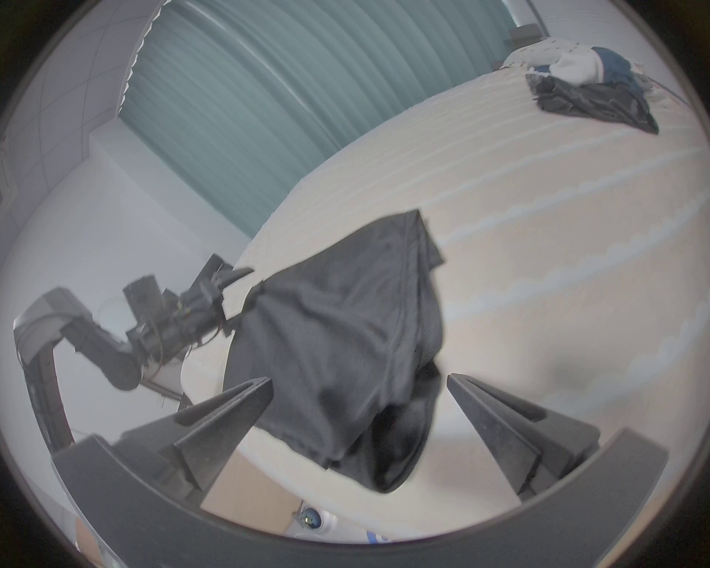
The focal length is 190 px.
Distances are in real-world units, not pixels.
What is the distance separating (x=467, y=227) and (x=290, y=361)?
0.208 m

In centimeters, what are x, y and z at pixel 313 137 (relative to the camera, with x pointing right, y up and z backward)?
(-33.0, 118.7, -129.6)

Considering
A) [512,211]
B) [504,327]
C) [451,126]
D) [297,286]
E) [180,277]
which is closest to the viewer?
[504,327]

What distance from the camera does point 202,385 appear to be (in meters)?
0.333

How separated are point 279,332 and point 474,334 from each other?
0.186 metres

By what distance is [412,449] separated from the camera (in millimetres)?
81

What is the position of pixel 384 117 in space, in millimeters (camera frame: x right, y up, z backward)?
(224, 1226, -1120)

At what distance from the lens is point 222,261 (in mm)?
1981

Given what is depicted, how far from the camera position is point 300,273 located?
0.842 ft

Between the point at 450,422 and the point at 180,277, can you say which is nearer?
the point at 450,422

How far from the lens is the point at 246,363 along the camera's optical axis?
21.1cm

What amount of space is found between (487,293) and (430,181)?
19.9 centimetres

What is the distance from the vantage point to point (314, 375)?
143 mm

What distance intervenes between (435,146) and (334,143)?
4.534 feet

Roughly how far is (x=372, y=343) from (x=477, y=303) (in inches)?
3.18

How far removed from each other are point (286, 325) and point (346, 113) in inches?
63.44

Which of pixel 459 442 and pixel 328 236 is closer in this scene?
pixel 459 442

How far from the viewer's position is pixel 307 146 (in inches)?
53.78

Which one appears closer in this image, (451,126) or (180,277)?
(451,126)

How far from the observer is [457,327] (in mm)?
120

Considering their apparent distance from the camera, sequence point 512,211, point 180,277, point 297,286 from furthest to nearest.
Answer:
point 180,277, point 297,286, point 512,211

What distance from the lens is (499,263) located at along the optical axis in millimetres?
124

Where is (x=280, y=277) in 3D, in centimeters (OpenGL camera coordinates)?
(-11.7, 1.0, -29.1)
